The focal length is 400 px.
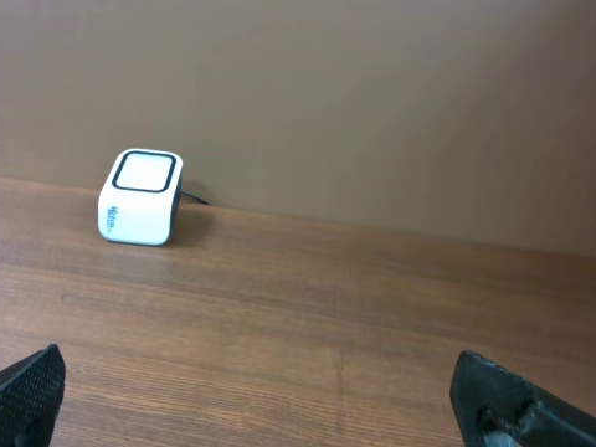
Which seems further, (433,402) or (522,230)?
(522,230)

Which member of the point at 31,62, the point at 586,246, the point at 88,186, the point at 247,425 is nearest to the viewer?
the point at 247,425

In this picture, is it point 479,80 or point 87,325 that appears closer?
point 87,325

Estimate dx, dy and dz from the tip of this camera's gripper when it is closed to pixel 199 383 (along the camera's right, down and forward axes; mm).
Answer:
(-69, 93, 221)

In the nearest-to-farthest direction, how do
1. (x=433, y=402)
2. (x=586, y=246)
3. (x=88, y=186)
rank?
(x=433, y=402), (x=88, y=186), (x=586, y=246)

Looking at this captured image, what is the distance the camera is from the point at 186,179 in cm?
61.1

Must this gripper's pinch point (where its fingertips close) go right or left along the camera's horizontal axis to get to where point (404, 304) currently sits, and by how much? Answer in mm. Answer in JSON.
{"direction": "right", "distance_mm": 127}

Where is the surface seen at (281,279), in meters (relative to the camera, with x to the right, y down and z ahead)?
(-0.021, 0.065, 0.469)

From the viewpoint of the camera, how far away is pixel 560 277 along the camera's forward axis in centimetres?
58.8

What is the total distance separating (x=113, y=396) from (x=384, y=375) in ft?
0.736

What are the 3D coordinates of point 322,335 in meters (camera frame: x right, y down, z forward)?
(0.022, 0.108, 0.393)

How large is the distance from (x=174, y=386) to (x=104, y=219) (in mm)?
251

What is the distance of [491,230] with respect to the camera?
651mm

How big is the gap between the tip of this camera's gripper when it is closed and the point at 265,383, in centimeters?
25.3

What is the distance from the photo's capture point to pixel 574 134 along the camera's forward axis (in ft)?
1.933

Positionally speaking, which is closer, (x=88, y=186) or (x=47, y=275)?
(x=47, y=275)

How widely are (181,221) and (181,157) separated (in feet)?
0.346

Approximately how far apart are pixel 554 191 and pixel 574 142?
74mm

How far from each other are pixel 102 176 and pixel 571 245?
0.738 meters

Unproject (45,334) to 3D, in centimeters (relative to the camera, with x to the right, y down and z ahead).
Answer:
(-22.0, 9.7, 32.8)

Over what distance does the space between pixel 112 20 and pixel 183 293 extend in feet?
1.258

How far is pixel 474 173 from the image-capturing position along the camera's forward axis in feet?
2.007

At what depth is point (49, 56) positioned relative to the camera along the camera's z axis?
0.531m

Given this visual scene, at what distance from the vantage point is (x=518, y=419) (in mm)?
76

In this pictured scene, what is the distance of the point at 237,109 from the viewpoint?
0.568 meters

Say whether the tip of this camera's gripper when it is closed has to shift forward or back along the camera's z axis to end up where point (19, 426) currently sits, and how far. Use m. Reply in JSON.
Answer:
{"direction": "back", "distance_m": 0.020}

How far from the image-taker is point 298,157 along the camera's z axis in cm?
59.8
